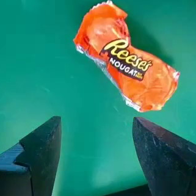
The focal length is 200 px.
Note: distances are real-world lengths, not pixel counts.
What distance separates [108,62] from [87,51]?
1.4 centimetres

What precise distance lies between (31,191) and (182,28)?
0.119 meters

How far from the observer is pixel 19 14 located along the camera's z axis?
0.121m

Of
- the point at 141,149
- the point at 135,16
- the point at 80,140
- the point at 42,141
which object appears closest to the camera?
the point at 42,141

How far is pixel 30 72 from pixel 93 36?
0.066 meters

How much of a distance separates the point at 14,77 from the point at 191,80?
0.136 m

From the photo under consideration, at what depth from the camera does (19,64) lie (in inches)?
5.80

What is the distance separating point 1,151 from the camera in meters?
0.236

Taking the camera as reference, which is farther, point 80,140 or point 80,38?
point 80,140

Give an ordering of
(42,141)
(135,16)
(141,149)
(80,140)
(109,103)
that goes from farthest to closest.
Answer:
(80,140) > (109,103) > (135,16) > (141,149) > (42,141)

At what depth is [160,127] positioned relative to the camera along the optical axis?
0.092m

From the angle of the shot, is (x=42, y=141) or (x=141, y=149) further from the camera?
(x=141, y=149)

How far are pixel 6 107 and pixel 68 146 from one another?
0.260 ft

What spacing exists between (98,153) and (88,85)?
0.097 metres

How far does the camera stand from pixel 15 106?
0.588ft

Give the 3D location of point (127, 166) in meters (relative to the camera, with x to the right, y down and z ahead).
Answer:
(0.034, 0.080, 0.236)

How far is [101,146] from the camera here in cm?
21.3

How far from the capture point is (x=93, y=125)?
190 millimetres

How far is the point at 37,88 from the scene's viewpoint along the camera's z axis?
16.3 cm

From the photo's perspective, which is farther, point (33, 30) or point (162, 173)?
point (33, 30)

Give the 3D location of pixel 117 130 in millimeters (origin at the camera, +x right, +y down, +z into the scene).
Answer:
(18, 31, 193)

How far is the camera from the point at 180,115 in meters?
0.173

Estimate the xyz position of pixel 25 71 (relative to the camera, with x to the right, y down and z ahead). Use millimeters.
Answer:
(-57, -21, 152)
